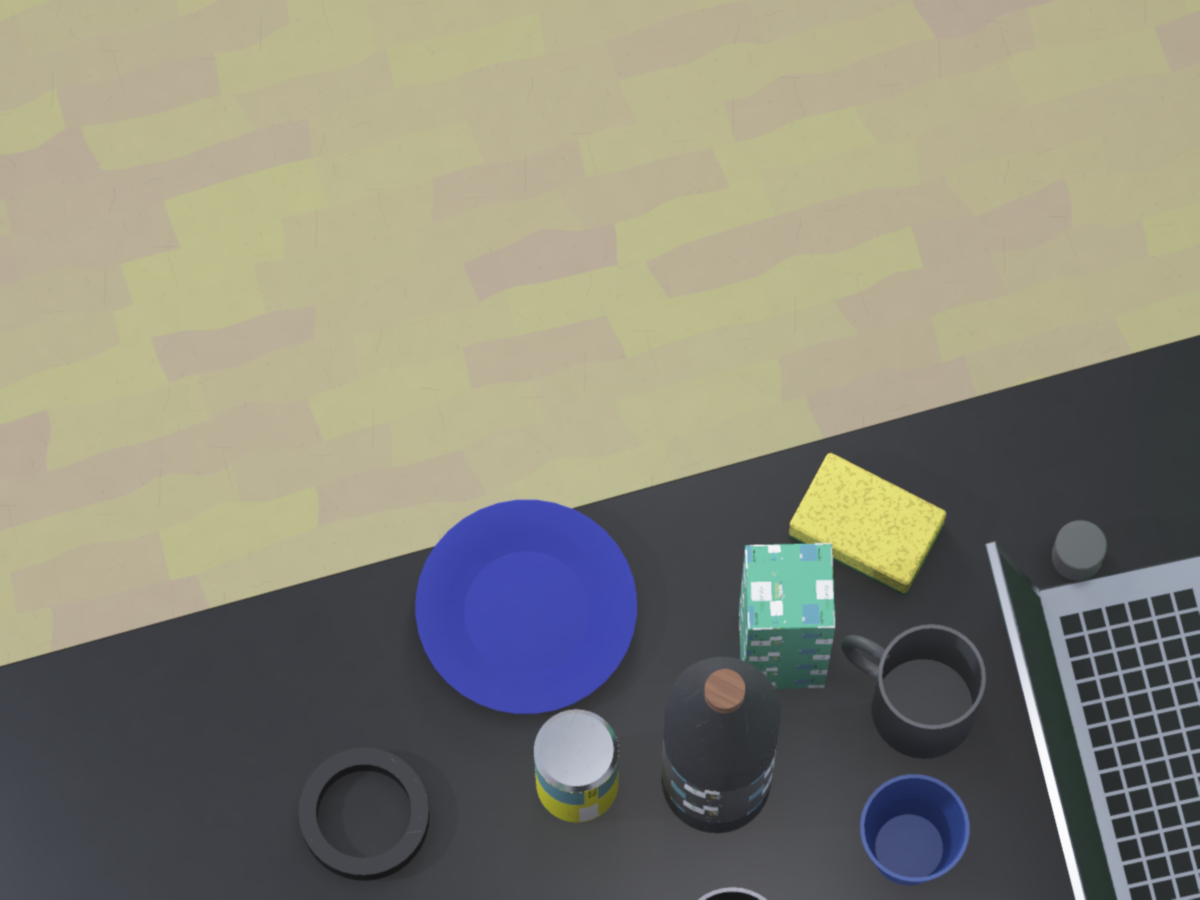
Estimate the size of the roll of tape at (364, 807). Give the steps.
Physical span ≈ 10.7 cm
Endpoints: (364, 748), (364, 880)
Apparent span = 880 - 748 = 132 px
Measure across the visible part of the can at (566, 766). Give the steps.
Physical span ≈ 6.5 cm
Endpoints: (535, 766), (618, 766)
Apparent span = 618 - 535 = 83 px
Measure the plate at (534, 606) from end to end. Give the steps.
Physical span ≈ 17.8 cm
Endpoints: (416, 606), (636, 606)
Apparent span = 636 - 416 = 220 px
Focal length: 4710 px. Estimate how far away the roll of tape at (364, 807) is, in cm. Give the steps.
Depth = focal length * physical span / apparent span = 4710 * 10.7 / 132 = 381.8 cm
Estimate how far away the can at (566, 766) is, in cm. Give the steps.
Depth = focal length * physical span / apparent span = 4710 * 6.5 / 83 = 368.9 cm
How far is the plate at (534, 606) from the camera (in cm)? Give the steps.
Depth = focal length * physical span / apparent span = 4710 * 17.8 / 220 = 381.1 cm
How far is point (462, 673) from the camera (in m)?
3.79
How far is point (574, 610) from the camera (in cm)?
381.6
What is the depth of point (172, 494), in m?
4.80
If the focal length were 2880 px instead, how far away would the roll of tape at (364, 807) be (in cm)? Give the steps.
Depth = focal length * physical span / apparent span = 2880 * 10.7 / 132 = 233.5 cm
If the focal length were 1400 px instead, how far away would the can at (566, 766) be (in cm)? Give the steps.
Depth = focal length * physical span / apparent span = 1400 * 6.5 / 83 = 109.6 cm
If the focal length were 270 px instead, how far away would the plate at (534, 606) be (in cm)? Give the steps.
Depth = focal length * physical span / apparent span = 270 * 17.8 / 220 = 21.8 cm
